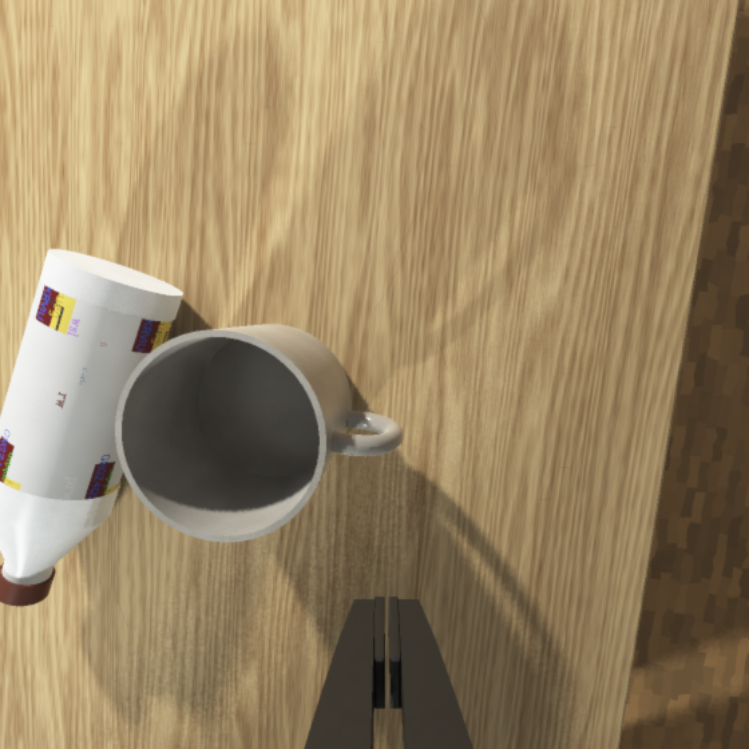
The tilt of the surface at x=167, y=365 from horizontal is 90 degrees.
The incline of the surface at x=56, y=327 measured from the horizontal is 5 degrees.
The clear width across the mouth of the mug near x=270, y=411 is 9 centimeters.
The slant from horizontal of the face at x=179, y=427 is 90 degrees.
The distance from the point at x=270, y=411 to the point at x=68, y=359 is 11 centimeters.
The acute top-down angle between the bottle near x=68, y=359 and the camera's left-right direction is 69 degrees.
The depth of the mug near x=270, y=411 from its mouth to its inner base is 8 centimeters.
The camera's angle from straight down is 9 degrees.
